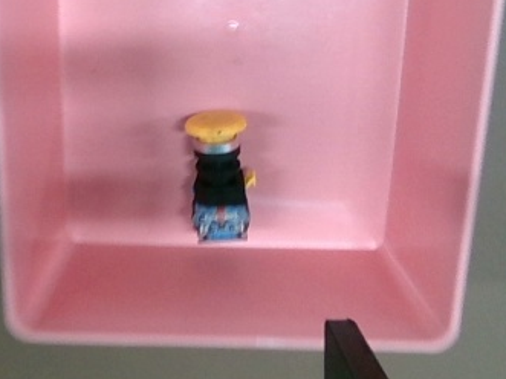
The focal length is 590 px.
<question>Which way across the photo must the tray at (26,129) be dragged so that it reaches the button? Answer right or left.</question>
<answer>Right</answer>
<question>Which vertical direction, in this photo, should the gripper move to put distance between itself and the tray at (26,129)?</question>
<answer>Down</answer>
